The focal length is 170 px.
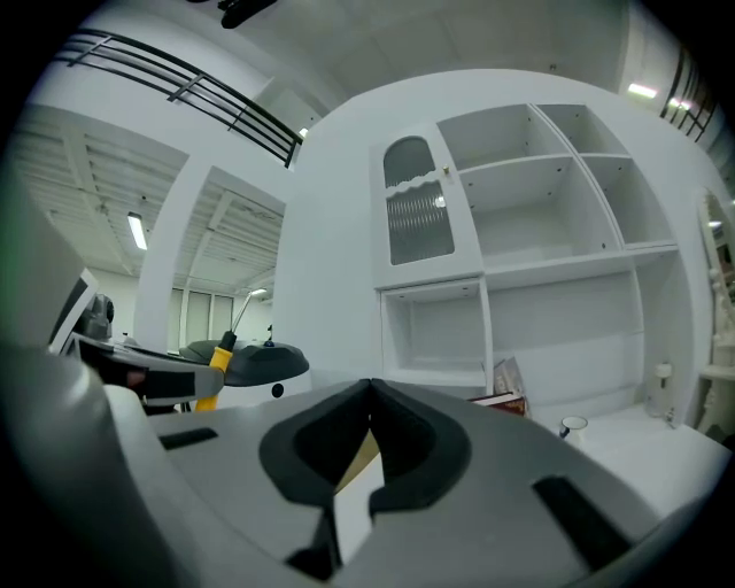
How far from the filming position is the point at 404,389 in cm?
9.0

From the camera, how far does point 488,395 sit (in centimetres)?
32.4

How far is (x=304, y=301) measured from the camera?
1136 mm

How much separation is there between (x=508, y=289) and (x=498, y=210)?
328mm

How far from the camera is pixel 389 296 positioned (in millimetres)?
525

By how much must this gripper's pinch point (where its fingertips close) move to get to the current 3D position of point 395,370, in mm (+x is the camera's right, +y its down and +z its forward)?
(85, 191, 411)

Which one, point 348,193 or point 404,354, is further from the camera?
point 348,193

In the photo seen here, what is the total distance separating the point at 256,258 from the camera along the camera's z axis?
338.3 centimetres

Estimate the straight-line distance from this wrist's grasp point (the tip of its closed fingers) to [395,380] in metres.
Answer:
0.41

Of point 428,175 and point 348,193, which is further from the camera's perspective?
point 348,193

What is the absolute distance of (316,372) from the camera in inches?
38.93

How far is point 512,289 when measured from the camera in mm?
527

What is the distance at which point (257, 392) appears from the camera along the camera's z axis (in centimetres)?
50.4

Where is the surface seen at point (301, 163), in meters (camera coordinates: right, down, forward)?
(-0.799, -1.490, 1.648)

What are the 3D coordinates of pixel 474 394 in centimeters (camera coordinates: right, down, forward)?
(38.6, 37.7, 53.4)

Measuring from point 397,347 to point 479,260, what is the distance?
35.7cm

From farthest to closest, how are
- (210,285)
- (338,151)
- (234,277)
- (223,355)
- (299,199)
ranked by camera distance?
(210,285) > (234,277) > (299,199) > (338,151) > (223,355)

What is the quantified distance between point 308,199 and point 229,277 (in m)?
4.80

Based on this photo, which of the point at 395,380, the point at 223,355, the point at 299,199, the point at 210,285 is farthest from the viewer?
the point at 210,285

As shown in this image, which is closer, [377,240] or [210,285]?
[377,240]

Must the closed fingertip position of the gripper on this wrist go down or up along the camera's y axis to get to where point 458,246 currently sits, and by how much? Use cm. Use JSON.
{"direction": "up", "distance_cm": 17.2}

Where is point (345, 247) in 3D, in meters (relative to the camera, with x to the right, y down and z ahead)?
(-0.152, -0.269, 0.999)

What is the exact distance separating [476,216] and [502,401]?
666 mm

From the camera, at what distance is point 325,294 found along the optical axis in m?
1.03

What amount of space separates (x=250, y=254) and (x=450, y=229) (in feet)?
12.73

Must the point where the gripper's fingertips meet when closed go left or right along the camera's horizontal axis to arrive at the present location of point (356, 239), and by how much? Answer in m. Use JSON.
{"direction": "left", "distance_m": 0.074}

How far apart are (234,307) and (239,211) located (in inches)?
217.19
